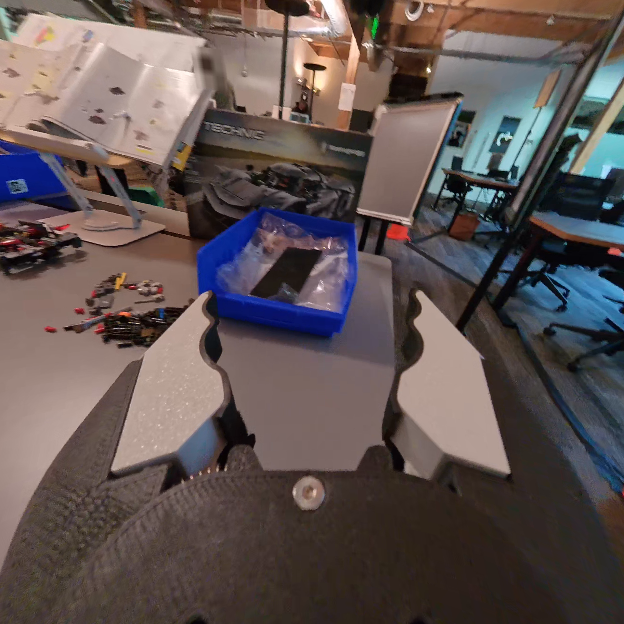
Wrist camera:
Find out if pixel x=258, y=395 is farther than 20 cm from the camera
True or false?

true

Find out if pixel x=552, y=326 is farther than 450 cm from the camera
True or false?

false

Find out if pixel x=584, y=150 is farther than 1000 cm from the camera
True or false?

false

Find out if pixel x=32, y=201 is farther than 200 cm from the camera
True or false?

false

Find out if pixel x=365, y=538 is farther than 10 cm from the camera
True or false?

false

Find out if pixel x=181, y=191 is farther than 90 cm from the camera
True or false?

true

